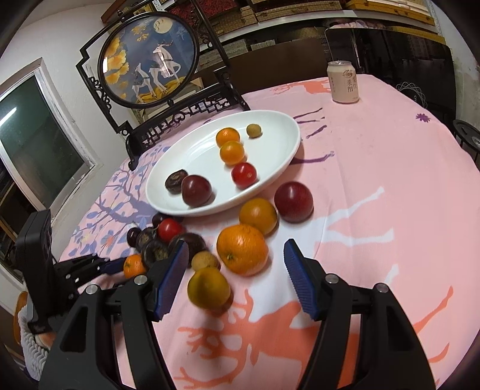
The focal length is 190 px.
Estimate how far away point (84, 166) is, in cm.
103.4
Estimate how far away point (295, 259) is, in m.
0.10
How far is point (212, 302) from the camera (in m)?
0.12
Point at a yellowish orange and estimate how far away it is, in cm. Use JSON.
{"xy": [208, 288], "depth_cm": 12.7}
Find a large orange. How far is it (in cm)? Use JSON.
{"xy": [242, 250], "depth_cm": 13.3}
